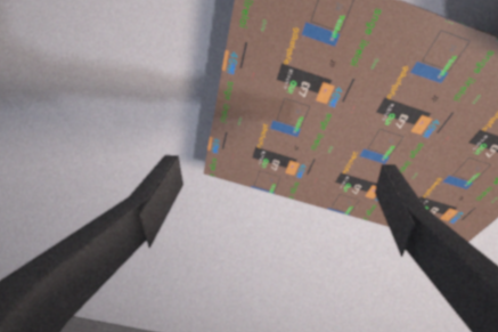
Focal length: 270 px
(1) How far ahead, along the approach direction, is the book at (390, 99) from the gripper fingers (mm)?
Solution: Estimated 63 mm.
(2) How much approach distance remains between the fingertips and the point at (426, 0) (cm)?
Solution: Looks like 7.7 cm.
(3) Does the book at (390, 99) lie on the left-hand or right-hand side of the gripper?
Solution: That's right.
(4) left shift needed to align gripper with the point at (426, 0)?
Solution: no
